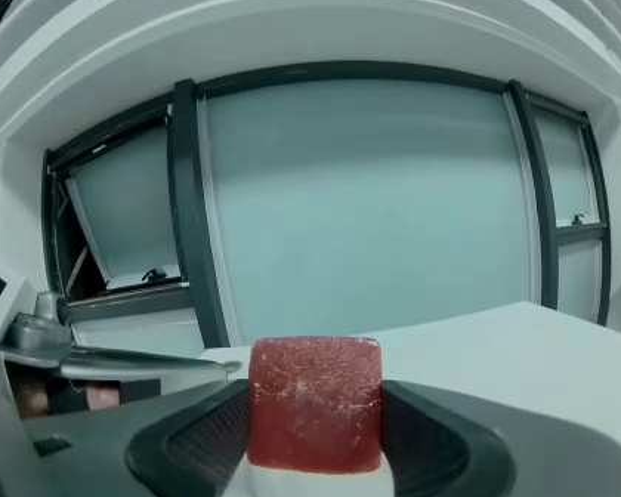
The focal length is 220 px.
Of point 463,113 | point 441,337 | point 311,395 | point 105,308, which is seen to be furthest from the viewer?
point 463,113

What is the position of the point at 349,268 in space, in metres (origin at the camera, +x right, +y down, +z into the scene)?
(0.160, 0.080, 0.900)

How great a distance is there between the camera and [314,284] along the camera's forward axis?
0.894 m

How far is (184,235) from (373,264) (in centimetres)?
74.7

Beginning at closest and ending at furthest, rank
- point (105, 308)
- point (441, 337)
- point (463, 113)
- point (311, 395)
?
point (311, 395) → point (441, 337) → point (105, 308) → point (463, 113)

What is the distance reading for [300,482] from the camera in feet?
0.518

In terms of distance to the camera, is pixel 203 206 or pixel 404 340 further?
pixel 203 206

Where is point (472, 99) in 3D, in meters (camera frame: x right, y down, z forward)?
(0.830, -0.799, 0.925)

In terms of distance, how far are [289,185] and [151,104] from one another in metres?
0.736

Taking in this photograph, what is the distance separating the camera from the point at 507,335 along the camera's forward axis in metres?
0.356

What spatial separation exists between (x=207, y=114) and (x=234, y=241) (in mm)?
582

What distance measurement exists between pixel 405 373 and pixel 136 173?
1322 mm

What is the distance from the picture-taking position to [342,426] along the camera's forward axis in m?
0.078

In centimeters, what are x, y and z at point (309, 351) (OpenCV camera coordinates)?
(0.0, 4.5, 9.1)

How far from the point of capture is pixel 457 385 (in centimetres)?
26.7

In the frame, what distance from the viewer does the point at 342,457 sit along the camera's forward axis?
75mm

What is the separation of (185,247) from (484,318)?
95.8 centimetres

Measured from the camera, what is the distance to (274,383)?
0.087 meters

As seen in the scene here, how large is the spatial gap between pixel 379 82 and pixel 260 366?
3.972ft

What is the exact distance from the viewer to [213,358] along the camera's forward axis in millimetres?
461

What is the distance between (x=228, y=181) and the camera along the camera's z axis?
88.4cm

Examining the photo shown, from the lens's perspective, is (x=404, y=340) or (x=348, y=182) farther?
(x=348, y=182)

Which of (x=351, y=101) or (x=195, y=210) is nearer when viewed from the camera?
(x=195, y=210)
